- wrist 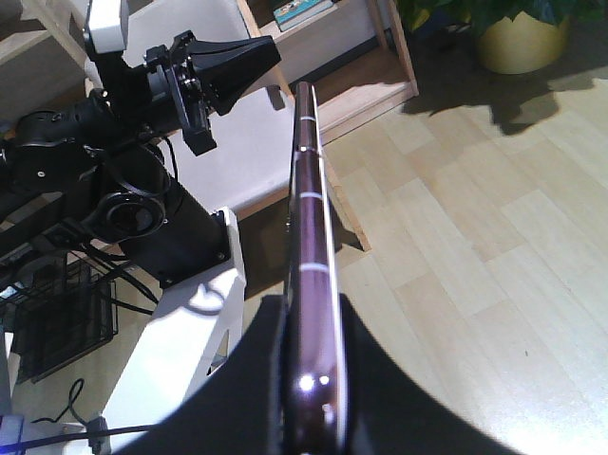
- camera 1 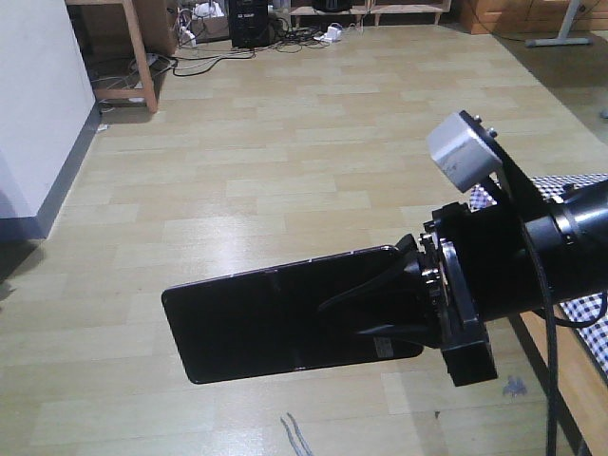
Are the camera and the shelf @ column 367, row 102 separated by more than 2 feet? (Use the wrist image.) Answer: yes
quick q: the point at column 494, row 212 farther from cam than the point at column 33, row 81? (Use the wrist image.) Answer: no
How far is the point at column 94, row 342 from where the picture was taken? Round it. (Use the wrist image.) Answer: Estimated at 5 feet.
